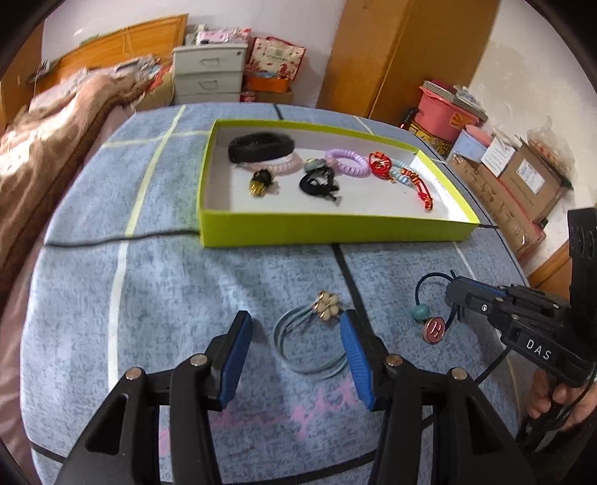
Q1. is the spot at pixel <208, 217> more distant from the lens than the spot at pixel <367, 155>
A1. nope

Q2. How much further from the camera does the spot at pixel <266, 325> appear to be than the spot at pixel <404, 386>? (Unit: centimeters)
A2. 6.5

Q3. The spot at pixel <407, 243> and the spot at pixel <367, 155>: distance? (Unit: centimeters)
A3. 14.5

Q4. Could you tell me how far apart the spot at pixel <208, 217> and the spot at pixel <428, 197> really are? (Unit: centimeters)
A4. 23.5

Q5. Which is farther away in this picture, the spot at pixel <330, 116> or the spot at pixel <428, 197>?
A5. spot at pixel <330, 116>

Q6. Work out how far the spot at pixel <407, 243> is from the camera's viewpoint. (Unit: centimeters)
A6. 18.9

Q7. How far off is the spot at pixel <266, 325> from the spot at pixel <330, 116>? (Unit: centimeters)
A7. 35.5

